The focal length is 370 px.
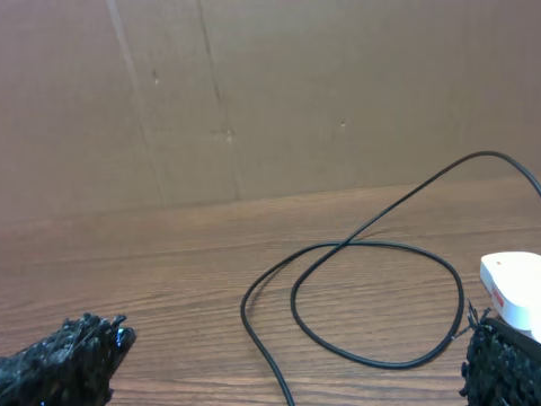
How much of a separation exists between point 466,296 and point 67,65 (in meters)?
0.68

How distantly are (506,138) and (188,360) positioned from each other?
555mm

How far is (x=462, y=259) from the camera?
40.2 cm

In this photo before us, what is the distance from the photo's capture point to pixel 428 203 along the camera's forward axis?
533 millimetres

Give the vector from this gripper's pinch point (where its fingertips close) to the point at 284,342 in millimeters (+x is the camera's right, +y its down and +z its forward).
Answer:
(7, 97, 251)

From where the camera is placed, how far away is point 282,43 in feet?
1.81

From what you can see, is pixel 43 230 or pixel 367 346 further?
pixel 43 230

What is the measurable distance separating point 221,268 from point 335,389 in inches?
9.09

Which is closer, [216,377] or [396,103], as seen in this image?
[216,377]

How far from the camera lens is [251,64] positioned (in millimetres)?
574

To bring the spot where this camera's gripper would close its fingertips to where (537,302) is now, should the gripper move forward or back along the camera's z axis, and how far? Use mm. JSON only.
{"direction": "forward", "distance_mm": 166}

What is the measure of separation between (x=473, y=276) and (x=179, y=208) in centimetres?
49.9

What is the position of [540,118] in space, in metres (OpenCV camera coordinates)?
(0.417, -0.130, 0.531)

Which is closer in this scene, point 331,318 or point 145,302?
point 331,318

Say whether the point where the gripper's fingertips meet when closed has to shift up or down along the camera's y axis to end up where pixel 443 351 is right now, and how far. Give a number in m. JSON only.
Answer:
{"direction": "down", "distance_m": 0.091}

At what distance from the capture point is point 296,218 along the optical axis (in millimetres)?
569

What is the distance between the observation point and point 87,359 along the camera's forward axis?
0.08 meters

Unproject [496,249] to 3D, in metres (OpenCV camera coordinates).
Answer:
(0.262, 0.054, 0.404)

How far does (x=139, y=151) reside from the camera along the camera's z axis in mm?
669

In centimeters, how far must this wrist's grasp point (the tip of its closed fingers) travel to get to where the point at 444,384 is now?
24.4

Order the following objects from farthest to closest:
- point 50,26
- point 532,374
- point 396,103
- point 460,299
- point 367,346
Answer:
1. point 50,26
2. point 396,103
3. point 460,299
4. point 367,346
5. point 532,374

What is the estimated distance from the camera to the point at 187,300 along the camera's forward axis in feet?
1.42

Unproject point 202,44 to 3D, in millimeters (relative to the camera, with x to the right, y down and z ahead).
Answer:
(-105, -246, 574)

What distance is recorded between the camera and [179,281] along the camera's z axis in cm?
47.0

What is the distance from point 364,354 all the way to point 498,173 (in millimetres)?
434

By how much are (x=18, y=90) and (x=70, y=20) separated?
165mm

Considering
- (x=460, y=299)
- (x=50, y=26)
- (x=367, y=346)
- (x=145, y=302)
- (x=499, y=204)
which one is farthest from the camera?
(x=50, y=26)
